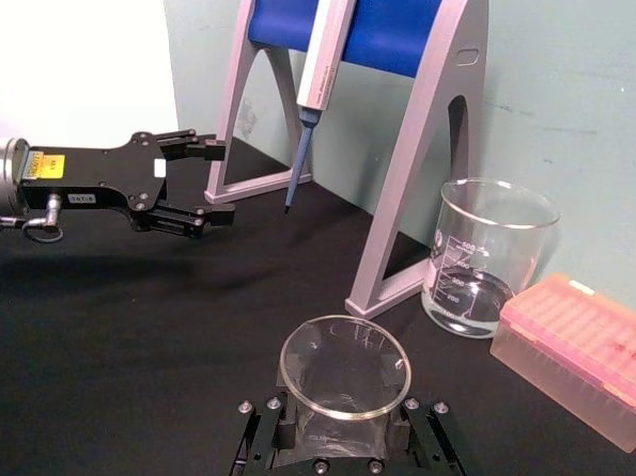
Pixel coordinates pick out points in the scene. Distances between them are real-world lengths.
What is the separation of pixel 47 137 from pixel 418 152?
87.9 cm

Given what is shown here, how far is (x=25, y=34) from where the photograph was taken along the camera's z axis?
0.80 meters

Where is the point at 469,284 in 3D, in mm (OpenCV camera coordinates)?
(125, 38, 346)

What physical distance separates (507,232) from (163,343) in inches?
11.16

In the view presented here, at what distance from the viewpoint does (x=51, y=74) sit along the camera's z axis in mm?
848

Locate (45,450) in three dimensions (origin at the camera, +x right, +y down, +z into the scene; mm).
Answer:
(-168, 132, 258)

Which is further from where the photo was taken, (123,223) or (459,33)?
(123,223)

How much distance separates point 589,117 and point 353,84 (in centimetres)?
28.1

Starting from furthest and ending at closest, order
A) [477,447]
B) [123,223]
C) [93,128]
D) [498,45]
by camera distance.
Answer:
[93,128] → [123,223] → [498,45] → [477,447]

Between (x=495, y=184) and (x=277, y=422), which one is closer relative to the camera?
(x=277, y=422)

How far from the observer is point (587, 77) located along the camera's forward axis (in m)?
0.33

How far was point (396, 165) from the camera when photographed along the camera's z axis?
0.34 metres

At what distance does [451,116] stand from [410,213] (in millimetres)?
171

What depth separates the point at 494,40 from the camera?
1.231 feet

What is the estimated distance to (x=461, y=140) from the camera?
369 mm

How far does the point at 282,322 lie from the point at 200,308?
3.00 inches

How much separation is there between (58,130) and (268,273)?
29.05 inches

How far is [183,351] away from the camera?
336mm

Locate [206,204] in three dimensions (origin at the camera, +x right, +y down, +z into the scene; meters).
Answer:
(-0.148, -0.045, 0.563)

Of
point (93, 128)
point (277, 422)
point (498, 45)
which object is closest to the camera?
point (277, 422)

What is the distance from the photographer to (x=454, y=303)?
0.36m

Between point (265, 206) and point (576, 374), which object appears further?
point (265, 206)

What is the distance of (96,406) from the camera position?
0.29 meters
